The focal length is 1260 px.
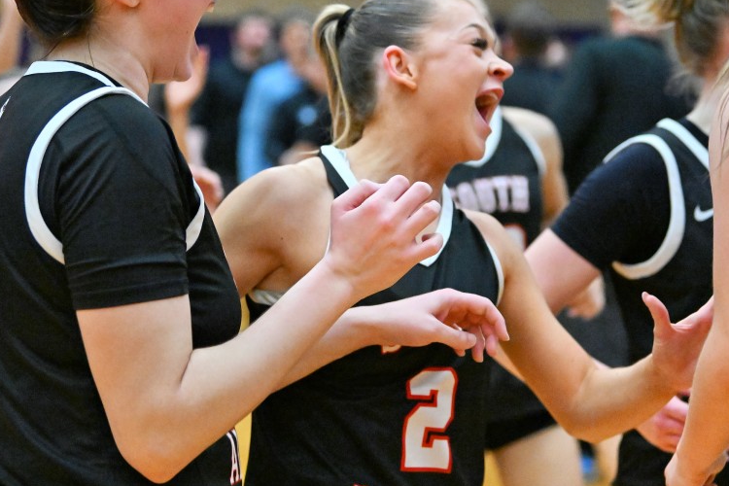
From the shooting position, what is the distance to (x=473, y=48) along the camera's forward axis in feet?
8.56

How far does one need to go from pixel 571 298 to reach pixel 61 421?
1494mm

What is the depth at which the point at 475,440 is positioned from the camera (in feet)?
8.18

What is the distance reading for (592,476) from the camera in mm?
6696

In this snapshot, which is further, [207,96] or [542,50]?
[207,96]

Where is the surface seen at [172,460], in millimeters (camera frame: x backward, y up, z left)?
(-1666, -284, 250)

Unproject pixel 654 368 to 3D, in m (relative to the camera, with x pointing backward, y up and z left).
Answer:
(-2.28, -0.23, -0.53)

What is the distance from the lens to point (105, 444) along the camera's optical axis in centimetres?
171

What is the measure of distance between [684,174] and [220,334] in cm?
135

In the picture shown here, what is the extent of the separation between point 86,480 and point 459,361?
0.95 metres

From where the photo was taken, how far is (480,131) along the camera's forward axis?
258cm

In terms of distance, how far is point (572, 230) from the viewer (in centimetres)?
282

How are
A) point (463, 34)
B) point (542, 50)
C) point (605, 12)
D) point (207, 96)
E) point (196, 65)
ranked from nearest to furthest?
point (463, 34), point (196, 65), point (542, 50), point (207, 96), point (605, 12)

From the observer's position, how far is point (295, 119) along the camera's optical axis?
836cm

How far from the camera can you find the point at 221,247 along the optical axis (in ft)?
6.08

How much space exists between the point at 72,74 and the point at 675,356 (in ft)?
3.80

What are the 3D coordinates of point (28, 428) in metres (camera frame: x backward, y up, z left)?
(-1.72, -0.25, 0.45)

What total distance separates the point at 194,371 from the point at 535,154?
101 inches

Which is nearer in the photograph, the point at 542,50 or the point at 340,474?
the point at 340,474

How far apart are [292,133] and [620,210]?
5.75 m

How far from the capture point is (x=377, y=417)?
2410 mm

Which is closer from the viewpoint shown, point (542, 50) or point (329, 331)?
point (329, 331)

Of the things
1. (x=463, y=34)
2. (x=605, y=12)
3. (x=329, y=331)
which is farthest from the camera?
(x=605, y=12)
